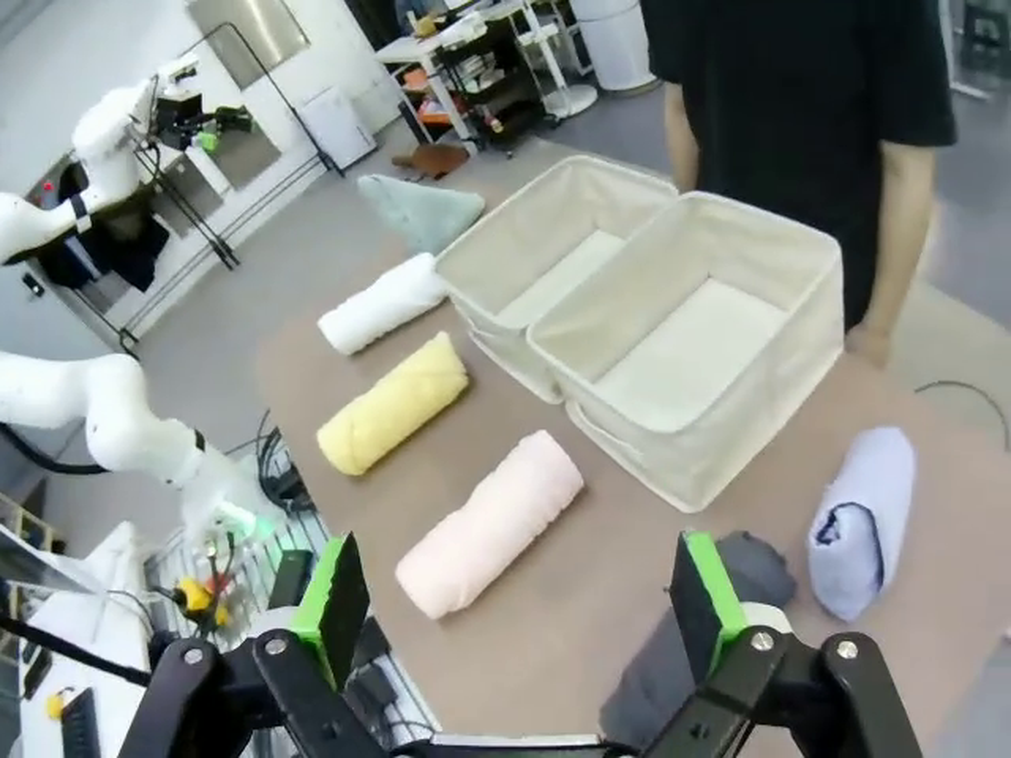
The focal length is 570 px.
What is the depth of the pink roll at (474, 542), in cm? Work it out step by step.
Physical size ≈ 21.3 cm
Opposite edges: (415, 602), (564, 453)
Size in the image = sqrt((564 - 415)^2 + (602 - 453)^2) = 211 px
Depth = focal length * physical size / size in the image = 570 * 21.3 / 211 = 57.5 cm
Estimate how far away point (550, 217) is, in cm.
81.6
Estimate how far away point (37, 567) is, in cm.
72.3
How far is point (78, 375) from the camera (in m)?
0.728
